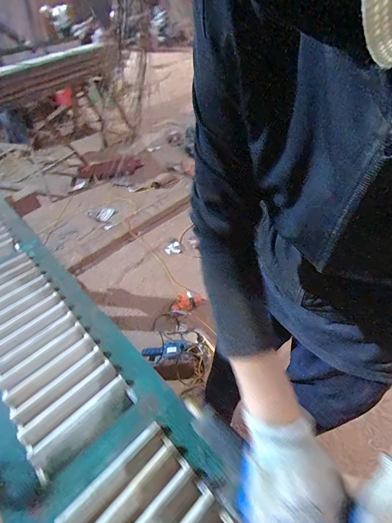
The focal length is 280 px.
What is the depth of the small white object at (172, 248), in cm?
186.0
